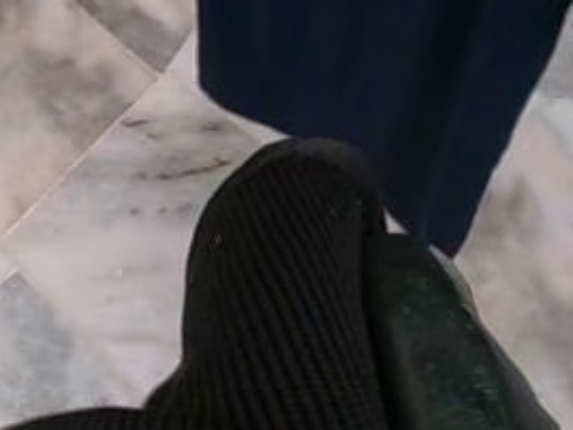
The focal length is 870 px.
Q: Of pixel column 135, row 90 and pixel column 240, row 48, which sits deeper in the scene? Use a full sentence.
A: Of pixel column 135, row 90 and pixel column 240, row 48, the one sitting further away is pixel column 135, row 90.
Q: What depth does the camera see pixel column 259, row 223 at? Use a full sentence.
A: Pixel column 259, row 223 lies at roughly 8 cm from the camera.
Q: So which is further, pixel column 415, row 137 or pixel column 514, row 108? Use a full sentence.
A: Ranking pixel column 415, row 137 and pixel column 514, row 108 by depth, the farther comes out as pixel column 415, row 137.
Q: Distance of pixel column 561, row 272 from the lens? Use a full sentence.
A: The range from the camera to pixel column 561, row 272 is 97 cm.
